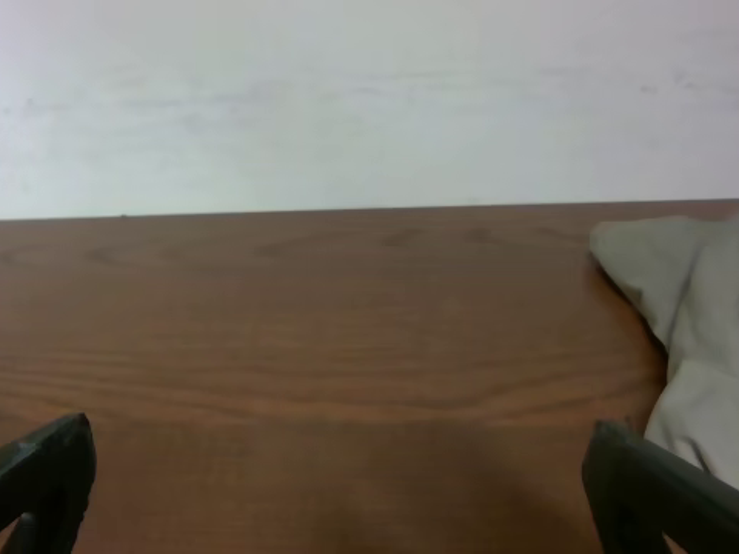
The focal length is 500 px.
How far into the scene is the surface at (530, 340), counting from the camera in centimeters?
38.8 cm
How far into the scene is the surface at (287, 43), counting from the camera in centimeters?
51.1 cm
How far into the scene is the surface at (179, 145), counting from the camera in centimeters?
56.6 cm
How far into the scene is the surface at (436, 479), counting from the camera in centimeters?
28.6 cm
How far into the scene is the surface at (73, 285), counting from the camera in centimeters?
47.7 cm
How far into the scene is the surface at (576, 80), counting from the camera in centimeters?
53.1 cm
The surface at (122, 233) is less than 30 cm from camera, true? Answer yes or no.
no
